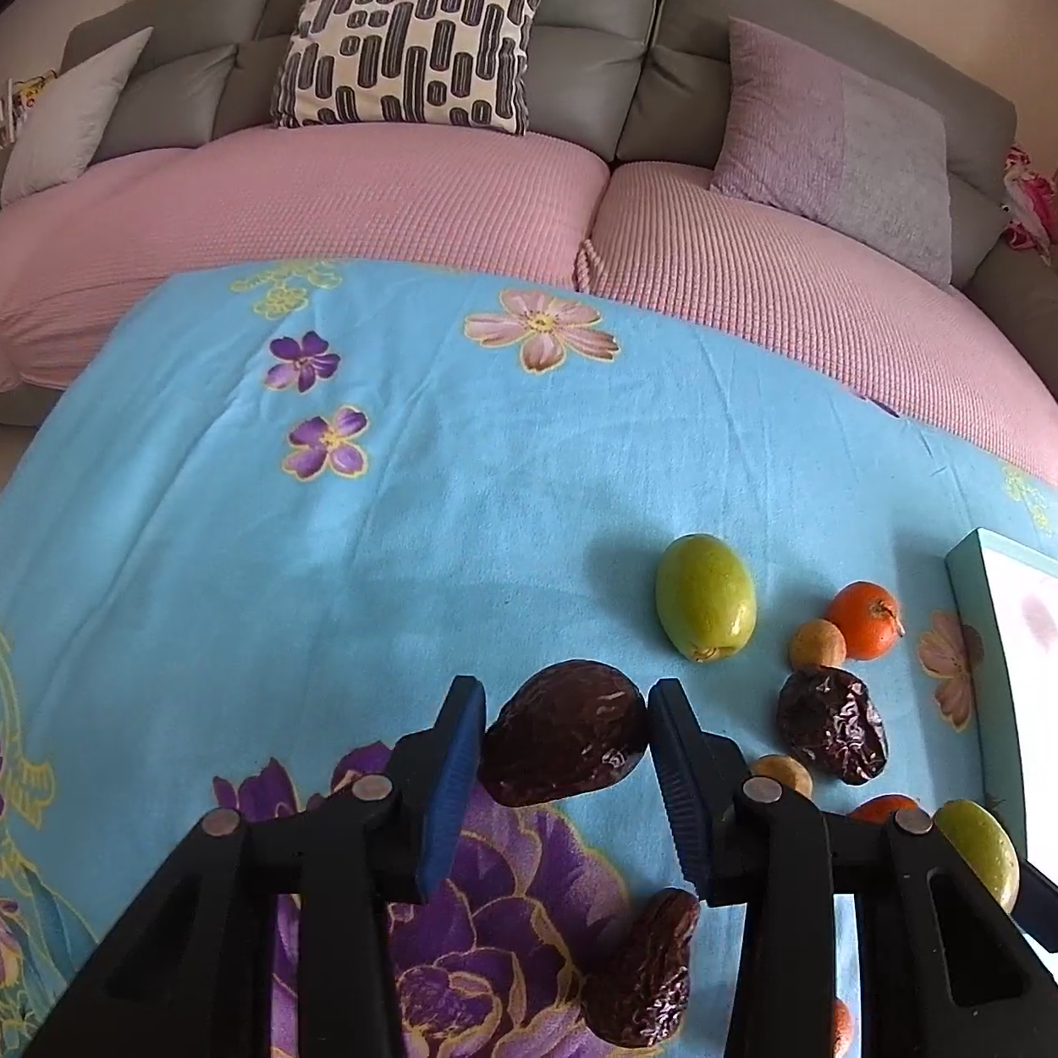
Suppose the image is cut in two down the middle and only the right piece is saved. Is the dark date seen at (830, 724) in the saved piece?
yes
If this photo were rotated a quarter turn anticlockwise, which part would the small tan fruit seen at (821, 647) end up in, top or bottom?
top
